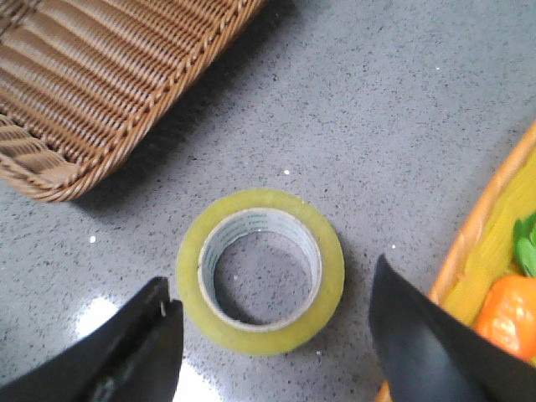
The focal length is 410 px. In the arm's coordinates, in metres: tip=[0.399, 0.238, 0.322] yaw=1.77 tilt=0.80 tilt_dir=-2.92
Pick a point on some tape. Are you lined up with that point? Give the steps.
Tape: pixel (263, 209)
Where the gripper would land if lowered straight down: (281, 348)
Gap right in the image ~ -0.010 m
Gap up in the image ~ 0.090 m
Image right, in the arm's axes = (cos(yaw), sin(yaw)) = (cos(1.77), sin(1.77)) = (-0.198, 0.980)
Image up, in the arm's axes = (-sin(yaw), cos(yaw)) = (-0.980, -0.198)
Move = gap right * image right + gap up * image up = -0.010 * (-0.198, 0.980) + 0.090 * (-0.980, -0.198) = (-0.086, -0.028) m
Goal = tip + move = (0.399, 0.238) + (-0.086, -0.028) = (0.313, 0.210) m
Length of the move = sqrt((-0.086)**2 + (-0.028)**2) = 0.090 m
Lined up (within 0.02 m)? 0.090 >= 0.02, so no
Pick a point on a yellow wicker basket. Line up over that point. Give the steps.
Yellow wicker basket: pixel (481, 255)
Where the gripper would land if lowered straight down: (281, 348)
Gap right in the image ~ 0.134 m
Gap up in the image ~ 0.057 m
Image right, in the arm's axes = (cos(yaw), sin(yaw)) = (cos(1.77), sin(1.77)) = (-0.198, 0.980)
Image up, in the arm's axes = (-sin(yaw), cos(yaw)) = (-0.980, -0.198)
Move = gap right * image right + gap up * image up = 0.134 * (-0.198, 0.980) + 0.057 * (-0.980, -0.198) = (-0.082, 0.120) m
Goal = tip + move = (0.399, 0.238) + (-0.082, 0.120) = (0.317, 0.358) m
Length of the move = sqrt((-0.082)**2 + 0.120**2) = 0.145 m
Lined up already (within 0.02 m)? 0.145 >= 0.02, so no
